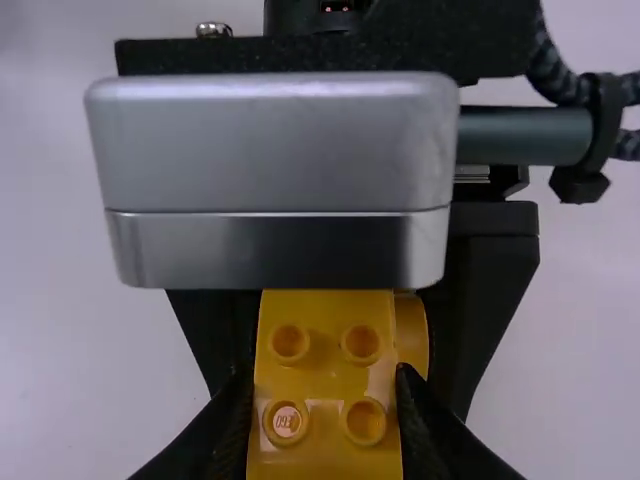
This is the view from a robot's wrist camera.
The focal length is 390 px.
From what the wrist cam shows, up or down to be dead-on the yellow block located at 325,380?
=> up
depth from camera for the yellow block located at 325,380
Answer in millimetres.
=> 84 millimeters
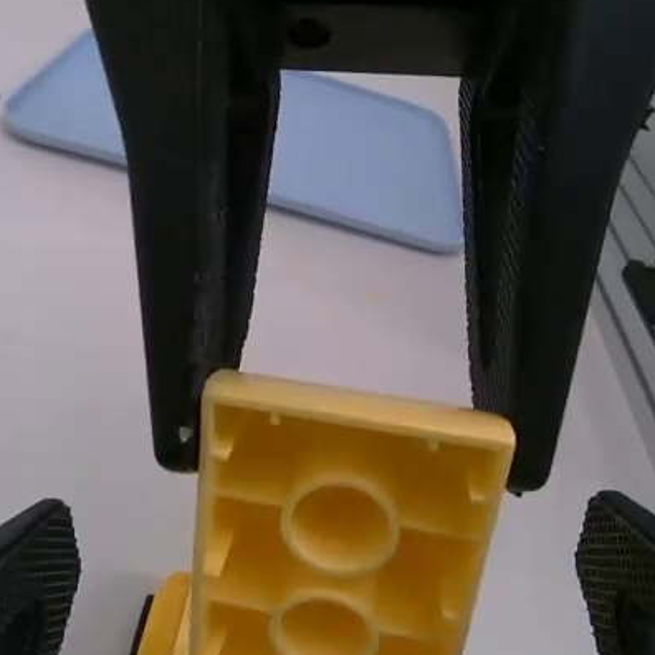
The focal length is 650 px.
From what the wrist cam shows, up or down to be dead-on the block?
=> up
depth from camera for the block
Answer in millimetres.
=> 72 millimeters
